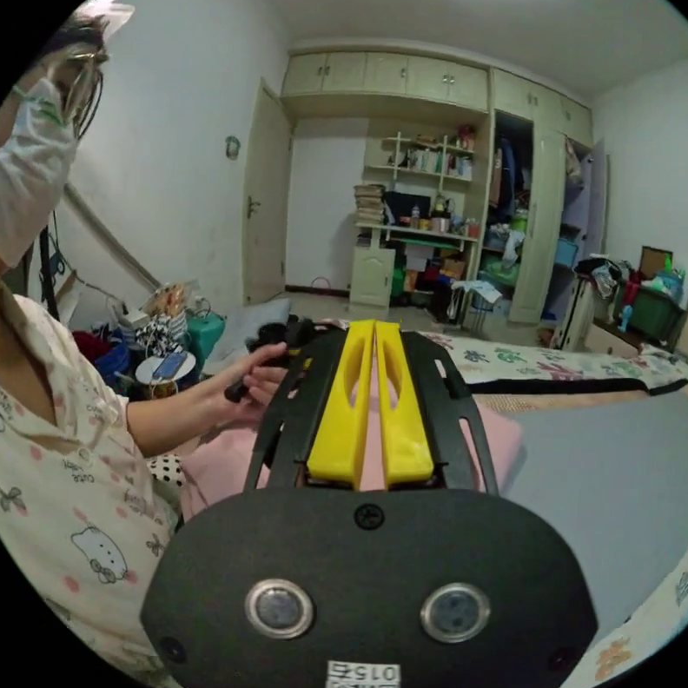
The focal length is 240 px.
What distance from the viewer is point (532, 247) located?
2260 millimetres

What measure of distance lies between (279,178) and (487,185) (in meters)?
2.689

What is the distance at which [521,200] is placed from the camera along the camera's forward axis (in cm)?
223.4

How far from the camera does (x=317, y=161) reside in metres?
2.890

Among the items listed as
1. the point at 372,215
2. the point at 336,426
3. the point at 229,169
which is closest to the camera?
the point at 336,426

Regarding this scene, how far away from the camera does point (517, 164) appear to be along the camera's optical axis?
2.084 m

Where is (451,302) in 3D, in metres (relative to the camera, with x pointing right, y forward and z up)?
(1.243, 2.624, 0.475)

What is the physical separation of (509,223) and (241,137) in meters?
3.241

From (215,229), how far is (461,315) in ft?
9.319

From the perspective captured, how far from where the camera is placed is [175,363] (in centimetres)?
103.8

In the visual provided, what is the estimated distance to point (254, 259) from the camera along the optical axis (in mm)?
2714

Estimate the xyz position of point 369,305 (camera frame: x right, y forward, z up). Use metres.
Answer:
(0.317, 3.015, 0.486)

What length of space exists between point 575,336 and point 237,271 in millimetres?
3753

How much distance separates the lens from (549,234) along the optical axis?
215.4cm

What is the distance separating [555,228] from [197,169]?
3.934m

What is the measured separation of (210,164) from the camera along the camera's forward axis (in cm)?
158.5

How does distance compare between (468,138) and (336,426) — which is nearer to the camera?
(336,426)

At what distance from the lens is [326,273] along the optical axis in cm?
354.2

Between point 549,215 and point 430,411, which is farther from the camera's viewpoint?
point 549,215

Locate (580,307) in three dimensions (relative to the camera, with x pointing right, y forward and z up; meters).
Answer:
(2.544, 1.817, 0.359)

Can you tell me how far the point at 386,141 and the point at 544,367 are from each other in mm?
3483

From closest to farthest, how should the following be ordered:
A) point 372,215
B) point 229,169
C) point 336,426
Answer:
point 336,426 < point 229,169 < point 372,215

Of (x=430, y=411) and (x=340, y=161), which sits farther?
(x=340, y=161)
